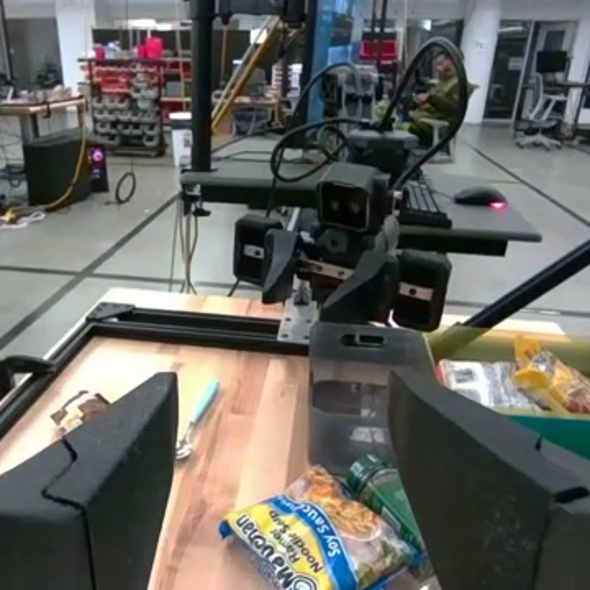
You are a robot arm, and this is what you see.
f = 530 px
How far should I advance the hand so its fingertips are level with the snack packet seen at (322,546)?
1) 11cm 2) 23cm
2
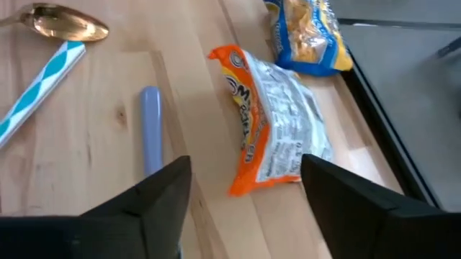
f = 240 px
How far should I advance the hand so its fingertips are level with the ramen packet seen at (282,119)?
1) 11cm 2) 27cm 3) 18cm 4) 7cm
4
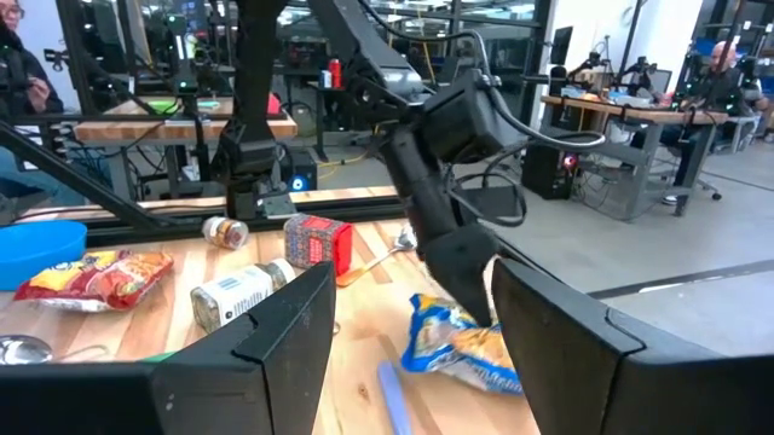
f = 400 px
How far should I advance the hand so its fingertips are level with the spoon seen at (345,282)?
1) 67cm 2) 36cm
2
